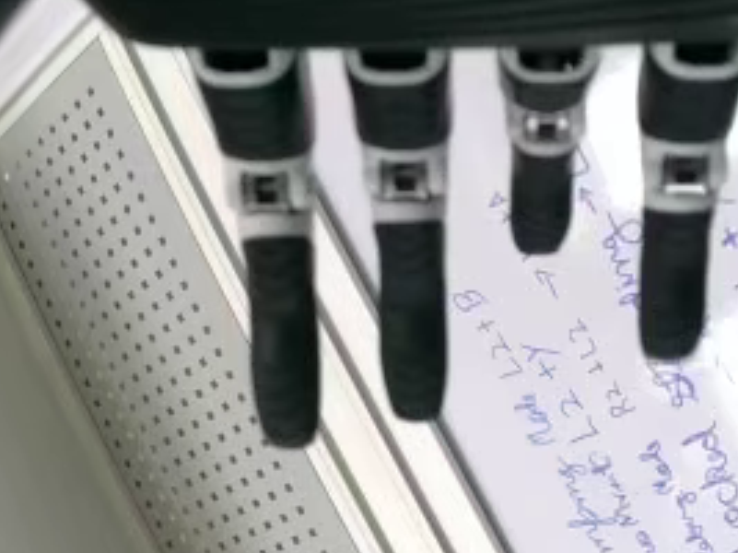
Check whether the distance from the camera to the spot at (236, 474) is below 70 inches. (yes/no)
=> yes
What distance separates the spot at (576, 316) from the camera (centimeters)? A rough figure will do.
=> 70
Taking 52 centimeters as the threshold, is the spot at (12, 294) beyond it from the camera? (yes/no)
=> yes
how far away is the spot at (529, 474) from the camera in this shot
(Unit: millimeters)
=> 747
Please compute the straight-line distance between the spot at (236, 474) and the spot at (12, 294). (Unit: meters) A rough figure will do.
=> 0.28
